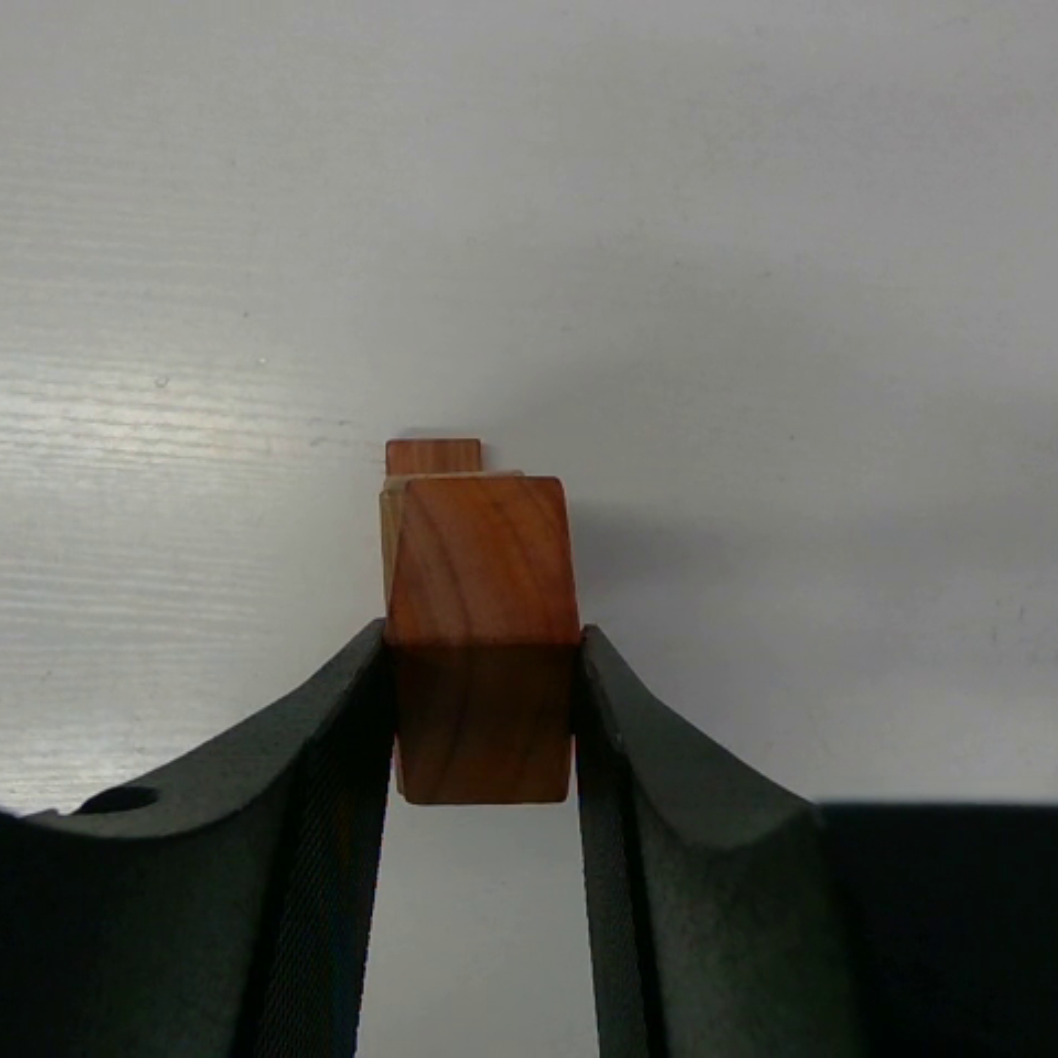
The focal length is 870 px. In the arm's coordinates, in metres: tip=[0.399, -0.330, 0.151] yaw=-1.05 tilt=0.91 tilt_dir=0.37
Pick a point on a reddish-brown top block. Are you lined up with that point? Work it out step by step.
Reddish-brown top block: pixel (479, 629)
Spot straight below the gripper: (485, 637)
Gap right in the image ≈ -0.002 m
Gap up in the image ≈ 0.002 m
Image right, in the arm's axes = (cos(yaw), sin(yaw)) = (cos(-1.05), sin(-1.05)) = (0.498, -0.867)
Image up, in the arm's axes = (-sin(yaw), cos(yaw)) = (0.867, 0.498)
Move = gap right × image right + gap up × image up = -0.002 × (0.498, -0.867) + 0.002 × (0.867, 0.498) = (0.001, 0.003) m
Target = tip + move = (0.399, -0.330) + (0.001, 0.003) = (0.400, -0.327) m
Length of the move = √(0.001² + 0.003²) = 0.003 m
Lined up (within 0.02 m)? 0.003 < 0.02, so yes
